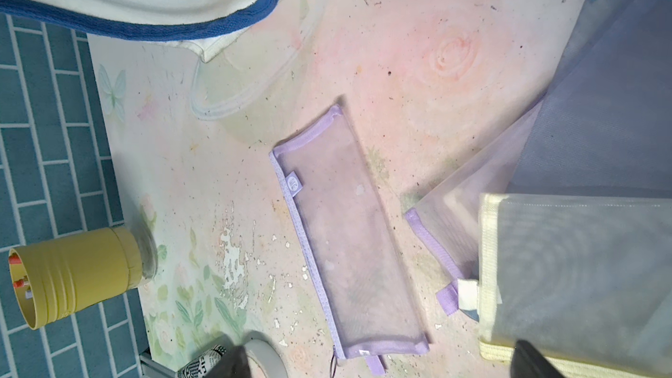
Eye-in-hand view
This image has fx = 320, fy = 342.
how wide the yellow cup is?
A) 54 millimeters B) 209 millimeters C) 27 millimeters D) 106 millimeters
D)
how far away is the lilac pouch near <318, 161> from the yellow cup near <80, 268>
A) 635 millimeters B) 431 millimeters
B)
